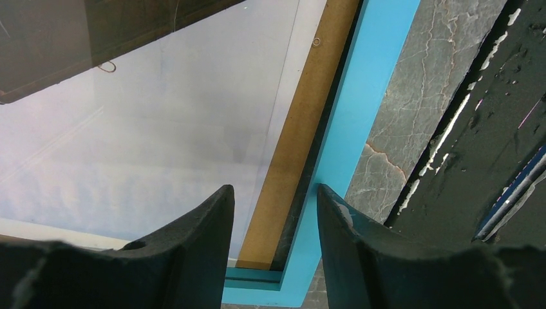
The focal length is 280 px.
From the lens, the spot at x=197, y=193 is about 177 millimetres away.
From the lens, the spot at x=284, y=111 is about 147 millimetres away.
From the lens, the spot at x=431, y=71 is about 137 millimetres away.
